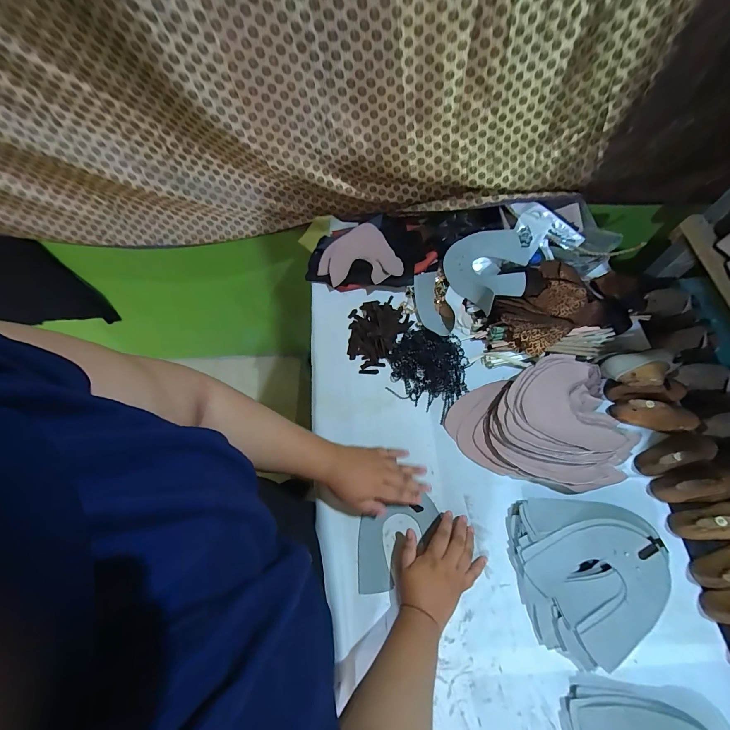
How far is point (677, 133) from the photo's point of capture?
25.49 inches

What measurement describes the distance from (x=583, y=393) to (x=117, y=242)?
3.889 ft

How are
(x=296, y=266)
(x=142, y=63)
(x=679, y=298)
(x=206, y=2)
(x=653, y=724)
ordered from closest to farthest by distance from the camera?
(x=653, y=724)
(x=206, y=2)
(x=142, y=63)
(x=679, y=298)
(x=296, y=266)

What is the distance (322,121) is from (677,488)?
890 millimetres

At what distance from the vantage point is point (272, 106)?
2.025 ft

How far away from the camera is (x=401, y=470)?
1.733ft

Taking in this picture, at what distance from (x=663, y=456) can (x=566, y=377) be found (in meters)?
0.18

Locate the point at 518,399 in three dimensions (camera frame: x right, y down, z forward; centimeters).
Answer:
(27.1, 6.0, 57.4)

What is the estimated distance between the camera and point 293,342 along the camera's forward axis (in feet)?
4.57

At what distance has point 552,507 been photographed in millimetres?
519

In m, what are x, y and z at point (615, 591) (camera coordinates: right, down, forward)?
(0.351, 0.317, 0.457)

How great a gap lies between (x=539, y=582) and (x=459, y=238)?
637 millimetres

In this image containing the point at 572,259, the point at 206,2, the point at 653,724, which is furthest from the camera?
the point at 572,259

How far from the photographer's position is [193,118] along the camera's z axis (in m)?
0.63

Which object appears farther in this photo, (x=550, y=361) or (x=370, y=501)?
(x=550, y=361)

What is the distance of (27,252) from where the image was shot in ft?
3.32

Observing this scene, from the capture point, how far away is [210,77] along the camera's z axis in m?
0.57

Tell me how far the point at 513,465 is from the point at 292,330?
0.95 metres

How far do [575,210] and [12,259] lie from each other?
1.59 m

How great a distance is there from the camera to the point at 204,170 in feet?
2.52

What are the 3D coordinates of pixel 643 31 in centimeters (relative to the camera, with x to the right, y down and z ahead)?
(44.7, -53.6, 52.3)

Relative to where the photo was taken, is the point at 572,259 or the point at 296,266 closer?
the point at 572,259
